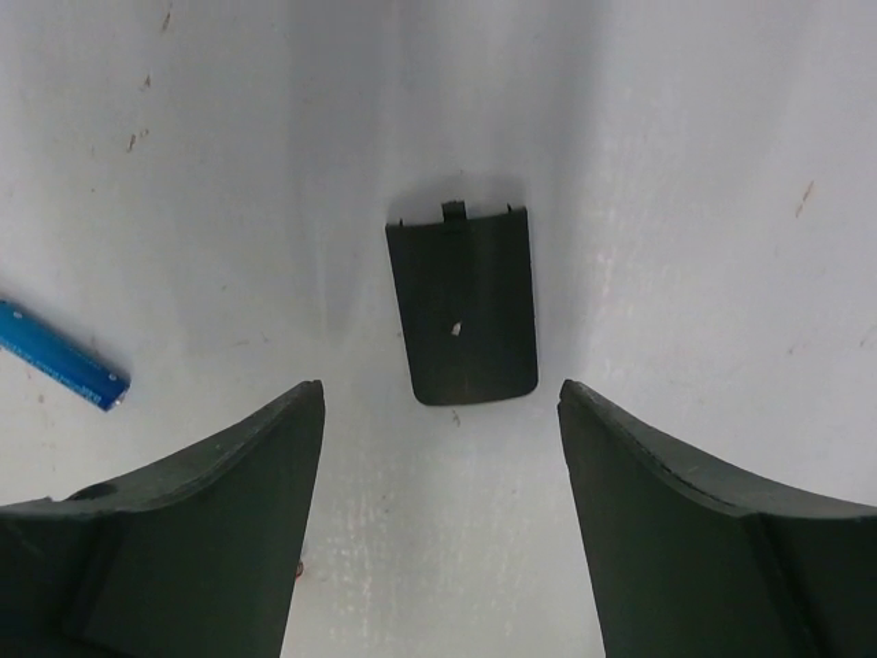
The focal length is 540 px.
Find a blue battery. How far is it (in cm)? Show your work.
Position in the image: (25, 336)
Edges: (46, 373), (67, 341)
Size in the image = √((67 − 46)² + (373 − 341)²) = 38 px
Physical size ≈ 1.1 cm
Distance = focal length × physical size ÷ size in the image = 540 × 1.1 ÷ 38 = 15.6 cm
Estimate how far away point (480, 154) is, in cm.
13.8
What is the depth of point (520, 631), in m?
0.210
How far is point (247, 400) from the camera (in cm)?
16.9
